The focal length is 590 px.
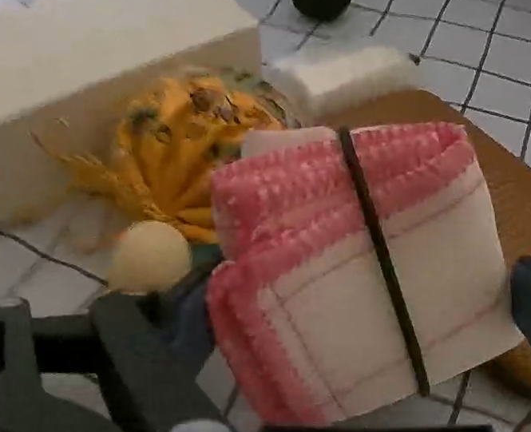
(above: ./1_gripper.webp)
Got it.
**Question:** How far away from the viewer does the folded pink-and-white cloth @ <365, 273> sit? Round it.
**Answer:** Approx. 12 centimeters.

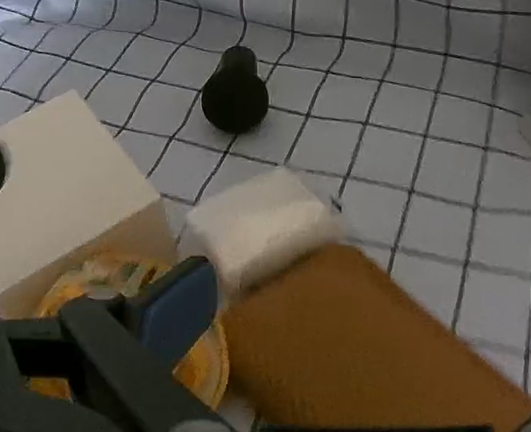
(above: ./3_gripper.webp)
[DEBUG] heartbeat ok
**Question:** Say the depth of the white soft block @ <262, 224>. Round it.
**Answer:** Approx. 26 centimeters.

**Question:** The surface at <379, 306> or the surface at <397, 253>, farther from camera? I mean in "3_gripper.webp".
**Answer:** The surface at <397, 253>.

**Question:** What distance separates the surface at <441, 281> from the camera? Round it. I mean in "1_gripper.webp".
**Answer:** Approx. 12 centimeters.

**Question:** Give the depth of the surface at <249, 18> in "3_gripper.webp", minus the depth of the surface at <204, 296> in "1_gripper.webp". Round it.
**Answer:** 26 centimeters.

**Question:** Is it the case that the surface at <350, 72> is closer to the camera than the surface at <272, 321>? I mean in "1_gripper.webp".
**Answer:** No.

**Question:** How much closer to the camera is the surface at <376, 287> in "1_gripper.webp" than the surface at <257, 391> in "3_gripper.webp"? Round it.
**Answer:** 10 centimeters.

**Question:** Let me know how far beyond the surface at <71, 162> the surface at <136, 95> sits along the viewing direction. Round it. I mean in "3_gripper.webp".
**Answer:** Approx. 10 centimeters.

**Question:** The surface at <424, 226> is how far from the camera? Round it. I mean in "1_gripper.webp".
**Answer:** Approx. 12 centimeters.

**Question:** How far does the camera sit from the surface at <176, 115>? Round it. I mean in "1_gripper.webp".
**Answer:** Approx. 22 centimeters.

